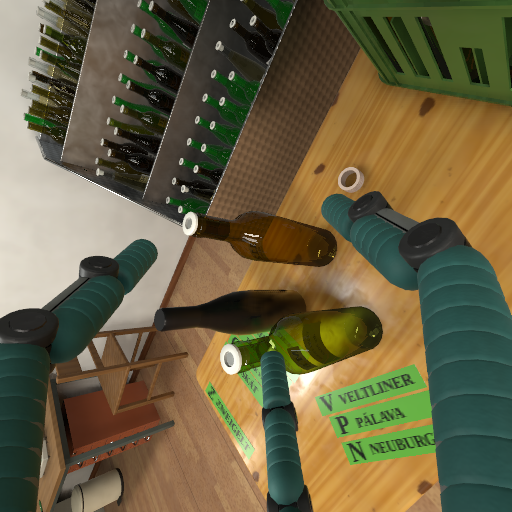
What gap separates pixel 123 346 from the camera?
2.400 m

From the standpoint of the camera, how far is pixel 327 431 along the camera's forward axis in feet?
1.732

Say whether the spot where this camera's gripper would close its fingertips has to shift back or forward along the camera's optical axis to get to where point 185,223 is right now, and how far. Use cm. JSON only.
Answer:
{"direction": "forward", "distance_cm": 18.7}

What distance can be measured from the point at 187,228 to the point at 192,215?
0.74 inches

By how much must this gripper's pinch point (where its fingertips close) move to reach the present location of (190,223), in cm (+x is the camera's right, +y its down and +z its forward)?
(-7.6, -5.5, 18.3)

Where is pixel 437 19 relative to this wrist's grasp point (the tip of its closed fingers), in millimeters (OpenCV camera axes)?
(190, -260, 132)

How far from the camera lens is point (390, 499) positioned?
0.448 meters

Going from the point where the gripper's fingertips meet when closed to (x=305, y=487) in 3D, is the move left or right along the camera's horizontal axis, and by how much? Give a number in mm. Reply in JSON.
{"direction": "right", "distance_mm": 24}

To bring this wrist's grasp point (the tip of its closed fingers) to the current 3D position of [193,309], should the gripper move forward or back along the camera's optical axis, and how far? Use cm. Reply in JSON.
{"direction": "forward", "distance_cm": 24.9}

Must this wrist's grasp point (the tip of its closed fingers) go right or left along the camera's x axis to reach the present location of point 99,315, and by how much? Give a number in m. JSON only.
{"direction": "left", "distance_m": 0.052}

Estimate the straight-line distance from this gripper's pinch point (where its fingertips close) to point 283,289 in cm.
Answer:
46.5

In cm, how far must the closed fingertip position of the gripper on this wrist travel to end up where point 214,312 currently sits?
28.1

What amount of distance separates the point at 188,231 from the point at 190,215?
1.9cm

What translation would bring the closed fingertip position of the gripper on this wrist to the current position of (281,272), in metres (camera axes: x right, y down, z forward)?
(0.059, 0.020, 0.465)

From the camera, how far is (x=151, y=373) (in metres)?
2.524

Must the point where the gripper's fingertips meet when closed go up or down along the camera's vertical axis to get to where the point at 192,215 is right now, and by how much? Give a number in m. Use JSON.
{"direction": "up", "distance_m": 0.064}

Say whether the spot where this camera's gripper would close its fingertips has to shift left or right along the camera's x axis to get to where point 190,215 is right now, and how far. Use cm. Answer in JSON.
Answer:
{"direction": "left", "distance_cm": 7.6}

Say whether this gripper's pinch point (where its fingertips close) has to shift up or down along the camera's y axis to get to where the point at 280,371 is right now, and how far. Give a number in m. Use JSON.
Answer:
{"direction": "down", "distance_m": 0.055}

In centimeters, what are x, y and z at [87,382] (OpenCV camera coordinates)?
(-138.7, 104.1, 238.0)

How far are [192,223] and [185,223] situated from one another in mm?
16
